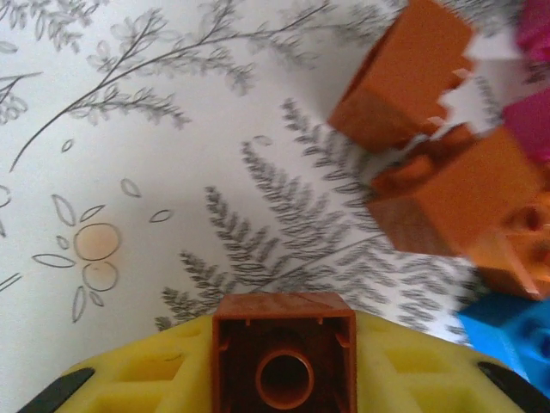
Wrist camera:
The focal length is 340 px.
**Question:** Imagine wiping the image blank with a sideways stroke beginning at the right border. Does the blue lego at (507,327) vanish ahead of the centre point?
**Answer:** yes

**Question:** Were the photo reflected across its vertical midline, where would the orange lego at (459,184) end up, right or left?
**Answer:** left

